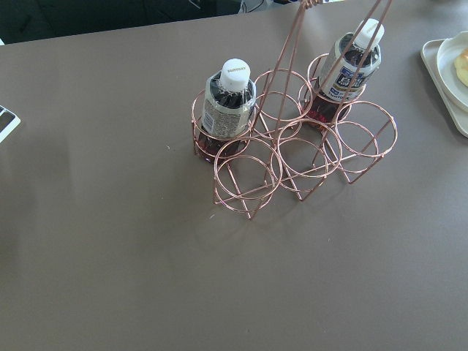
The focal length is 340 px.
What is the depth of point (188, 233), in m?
0.507
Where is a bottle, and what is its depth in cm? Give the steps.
Location: (229, 91)
Opposite edges: (203, 107), (251, 114)
Size in the image = √((251 - 203)² + (114 - 107)²) = 49 px
Physical size ≈ 5.7 cm
Distance from the camera = focal length × physical size / size in the image = 340 × 5.7 / 49 = 39.6 cm
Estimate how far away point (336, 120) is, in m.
0.470
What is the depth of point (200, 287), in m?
0.480
